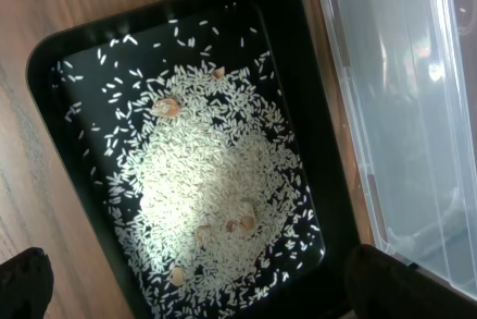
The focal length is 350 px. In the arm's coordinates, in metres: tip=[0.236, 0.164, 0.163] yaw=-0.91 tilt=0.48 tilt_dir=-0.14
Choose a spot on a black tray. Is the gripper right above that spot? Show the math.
Black tray: pixel (305, 302)
Going straight down, the gripper lands at: (112, 156)
Error right in the image ≈ 0.170 m
Error up in the image ≈ -0.143 m
Image right, in the arm's axes = (cos(yaw), sin(yaw)) = (cos(-0.91), sin(-0.91)) = (0.614, -0.790)
Image up, in the arm's axes = (-sin(yaw), cos(yaw)) = (0.790, 0.614)
Move = error right * image right + error up * image up = 0.170 * (0.614, -0.790) + (-0.143) * (0.790, 0.614) = (-0.009, -0.222) m
Target = tip + move = (0.236, 0.164) + (-0.009, -0.222) = (0.227, -0.058) m
Distance to move = sqrt((-0.009)^2 + (-0.222)^2) = 0.222 m
Lined up (within 0.02 m)? 0.222 >= 0.02, so no
